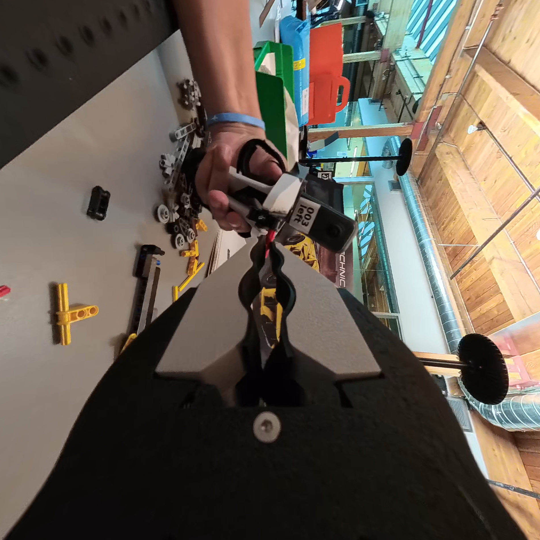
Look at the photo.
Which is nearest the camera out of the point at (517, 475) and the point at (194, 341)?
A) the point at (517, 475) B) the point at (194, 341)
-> B)
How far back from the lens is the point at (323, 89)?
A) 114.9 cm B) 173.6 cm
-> A)
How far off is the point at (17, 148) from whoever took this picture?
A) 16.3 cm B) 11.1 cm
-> B)
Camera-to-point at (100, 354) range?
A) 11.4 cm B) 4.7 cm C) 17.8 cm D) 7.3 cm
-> C)
